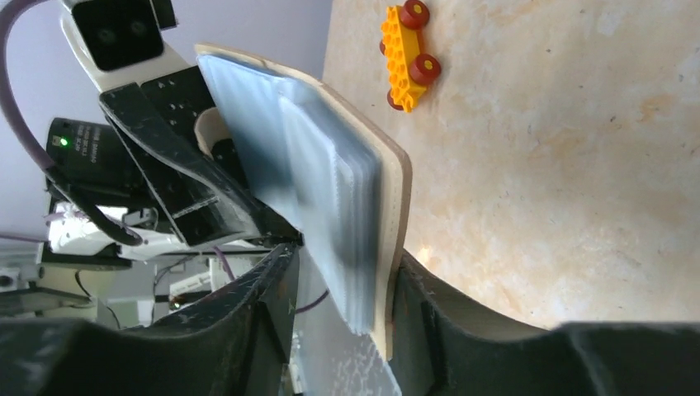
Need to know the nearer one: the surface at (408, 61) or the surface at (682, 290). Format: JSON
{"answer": "surface at (682, 290)"}
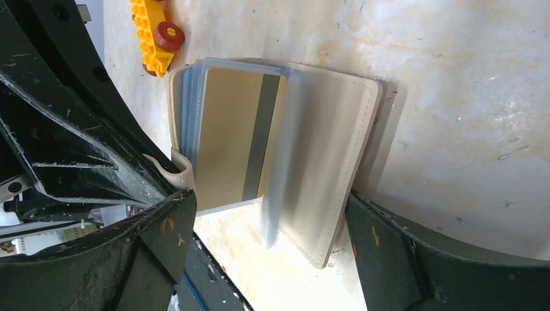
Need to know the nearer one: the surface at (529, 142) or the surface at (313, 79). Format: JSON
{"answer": "surface at (529, 142)"}
